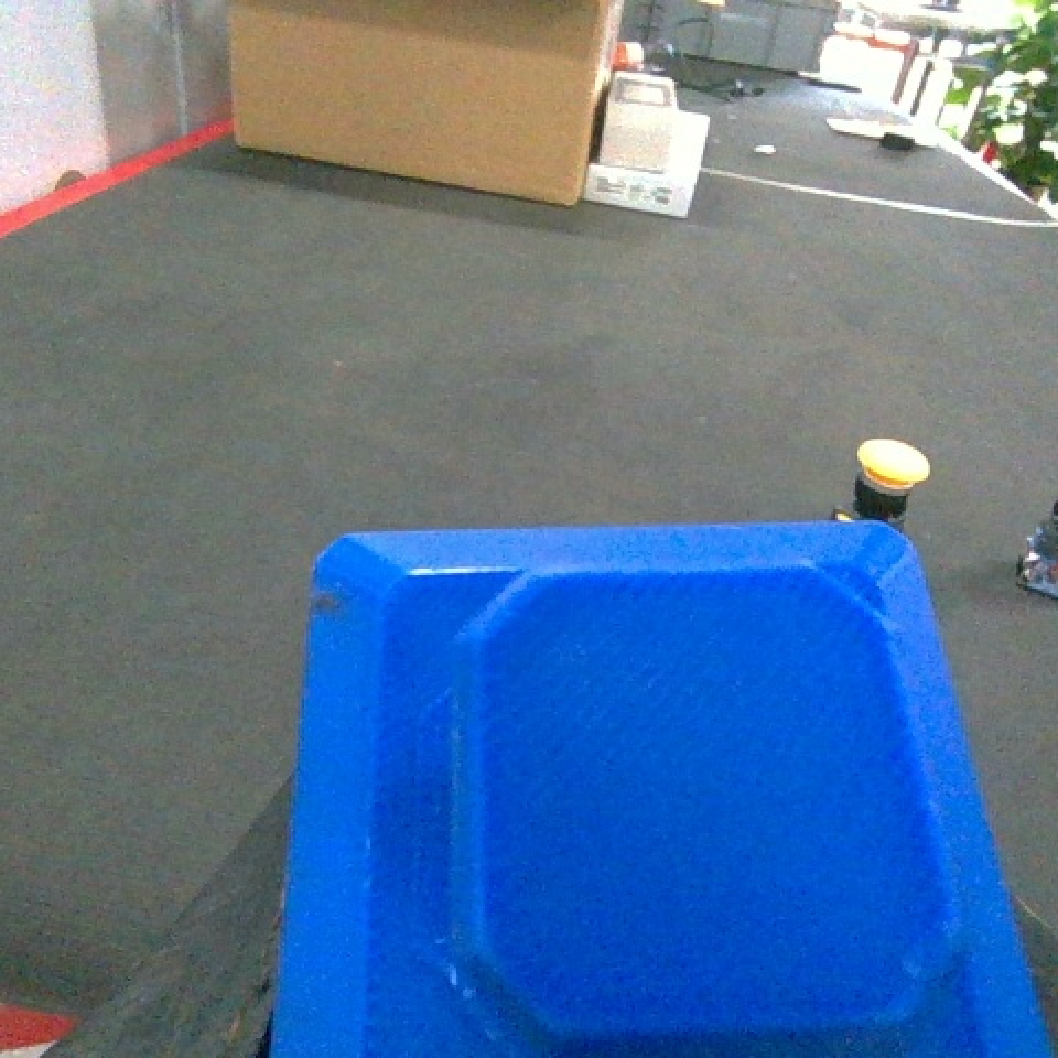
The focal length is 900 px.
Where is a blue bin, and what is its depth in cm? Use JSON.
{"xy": [638, 792], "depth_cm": 6.2}
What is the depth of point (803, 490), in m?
0.63
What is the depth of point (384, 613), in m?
0.07
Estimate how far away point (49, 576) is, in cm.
46.5
